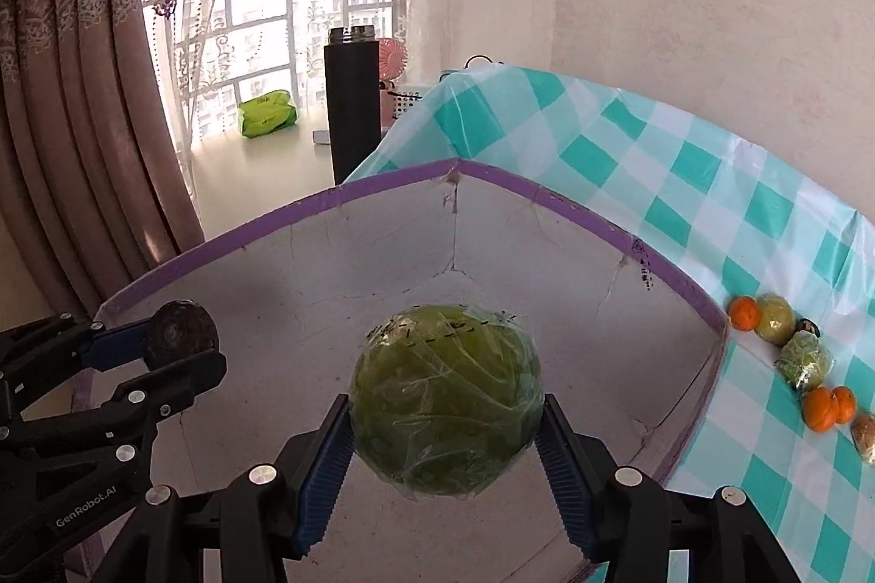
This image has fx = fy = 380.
<question>Measuring horizontal pixel position from the image's left edge, is the green fruit near column 447, row 394 nearer to that edge than the orange near column 745, row 314?</question>
<answer>Yes.</answer>
<question>Would a small pan to the right move the orange near column 745, row 314 closer to the edge of the picture?</question>
<answer>No.</answer>
<question>Which of the green fruit near column 447, row 394 or the orange near column 745, row 314 could the wrist camera touch with a shorter straight move?</question>
<answer>The green fruit.</answer>
